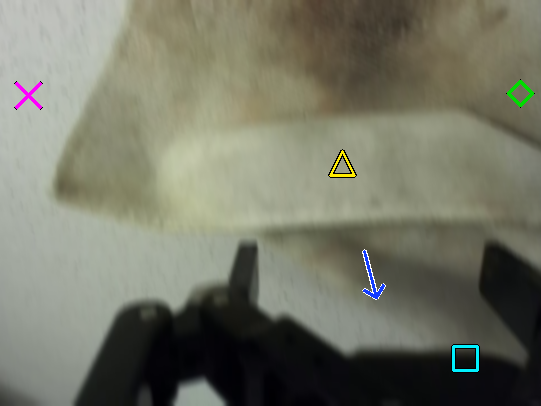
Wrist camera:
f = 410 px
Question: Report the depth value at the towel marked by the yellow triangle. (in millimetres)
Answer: I'd say 156 millimetres.

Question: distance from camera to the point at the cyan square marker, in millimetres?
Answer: 92 millimetres from the camera.

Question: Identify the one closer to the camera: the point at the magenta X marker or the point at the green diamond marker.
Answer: It looks like the point at the green diamond marker is nearer.

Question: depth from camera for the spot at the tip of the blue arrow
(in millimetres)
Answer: I'd say 202 millimetres.

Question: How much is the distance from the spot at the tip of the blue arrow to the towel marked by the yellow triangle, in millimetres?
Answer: I'd say 81 millimetres.

